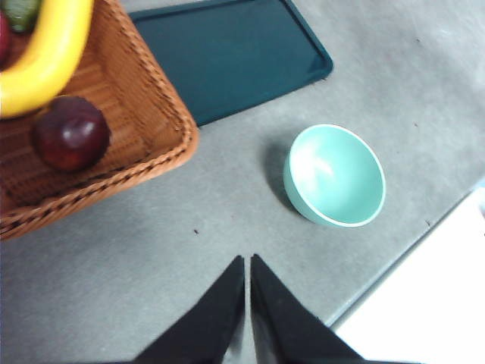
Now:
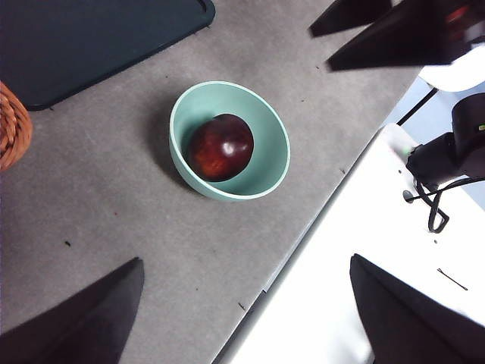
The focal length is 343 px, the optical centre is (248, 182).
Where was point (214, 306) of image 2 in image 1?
hidden
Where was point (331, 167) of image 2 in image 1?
[417, 217]
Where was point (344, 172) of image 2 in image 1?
[429, 224]
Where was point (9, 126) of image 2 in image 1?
[185, 136]
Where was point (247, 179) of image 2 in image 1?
[343, 209]
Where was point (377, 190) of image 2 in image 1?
[460, 249]
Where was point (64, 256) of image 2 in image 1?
[192, 241]
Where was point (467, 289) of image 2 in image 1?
out of view
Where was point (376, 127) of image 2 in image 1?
[467, 189]
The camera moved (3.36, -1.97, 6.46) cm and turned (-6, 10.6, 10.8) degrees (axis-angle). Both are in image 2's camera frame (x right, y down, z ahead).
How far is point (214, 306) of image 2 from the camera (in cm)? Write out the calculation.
Same point in image 1: hidden, so can't triangulate
Estimated depth ≈ 30.9 cm
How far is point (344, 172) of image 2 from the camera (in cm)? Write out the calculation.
Same point in image 1: (429, 224)
Lens distortion: small
With the camera's turn undone = (429, 224) rotated by (6, -10.6, -10.8) degrees = (355, 160)
Disparity in y = 160 - 172 = -12 px
Pixels from centre = 160 - 182 = -22 px
Depth = (focal length · move down - pixels from centre · move ahead) / disparity = (343 · (-1.97) - (-22) · 6.46) / (-12) = (-675.71 - (-142.12)) / (-12) = -533.59 / (-12) = 44.5 cm
